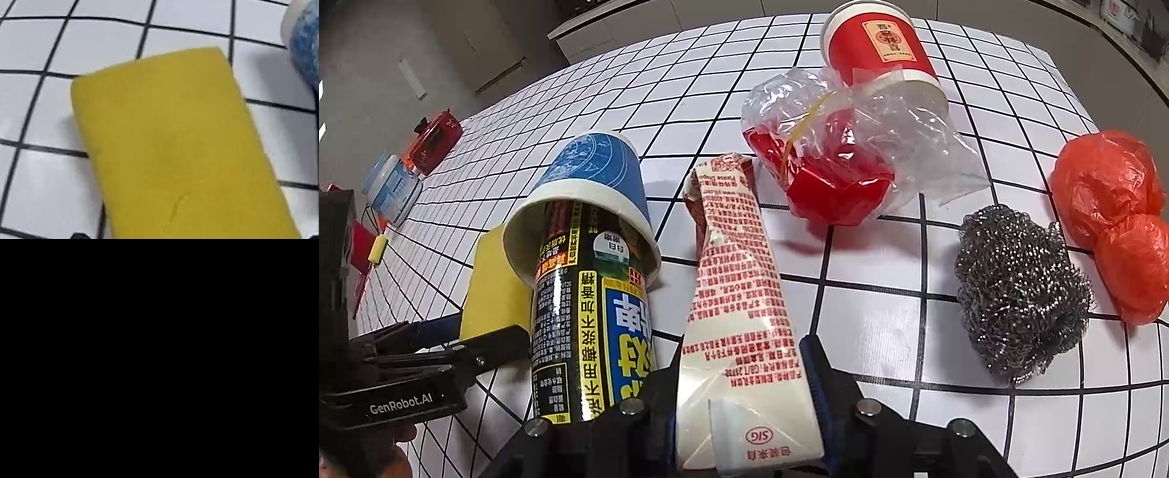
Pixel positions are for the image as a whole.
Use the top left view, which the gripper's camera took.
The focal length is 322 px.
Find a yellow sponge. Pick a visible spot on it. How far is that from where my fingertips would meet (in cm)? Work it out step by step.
Where the fingertips would meet: at (194, 237), depth: about 13.1 cm
Yellow sponge: at (184, 186), depth: about 11.3 cm
Forward = object depth - fingertip depth = 11.3 - 13.1 = -1.8 cm
Right of the fingertips: about -0.4 cm
Down from the fingertips: about -2.3 cm
Distance = sqrt(forward^2 + right^2 + down^2) = sqrt((-1.8)^2 + (-0.4)^2 + (-2.3)^2) = 2.9 cm
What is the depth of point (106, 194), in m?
0.113
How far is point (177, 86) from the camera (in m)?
0.127
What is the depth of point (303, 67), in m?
0.153
